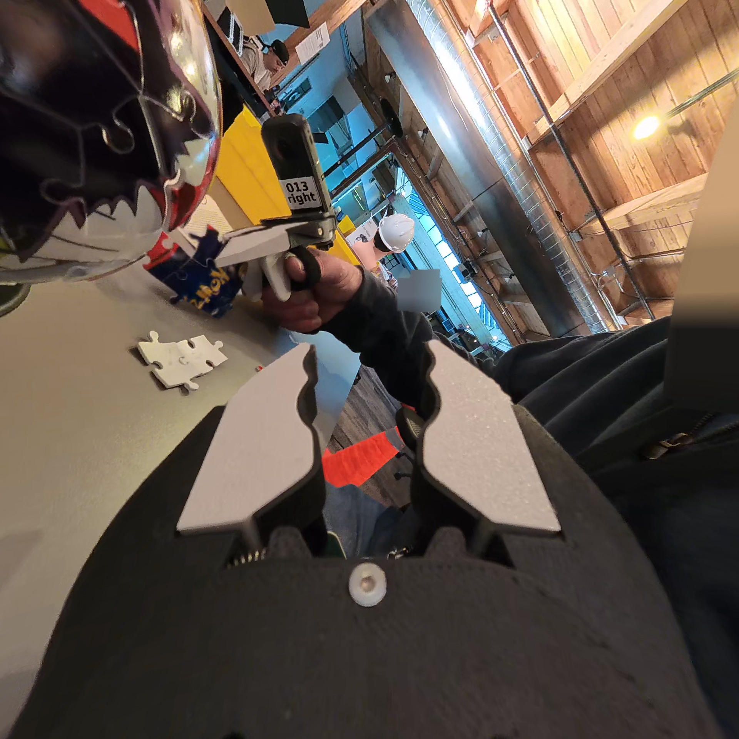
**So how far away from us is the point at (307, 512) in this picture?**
7.3 cm

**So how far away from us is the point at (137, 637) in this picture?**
4.4 cm

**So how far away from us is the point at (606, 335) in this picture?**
36.8 cm

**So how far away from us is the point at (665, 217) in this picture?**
291.7 cm

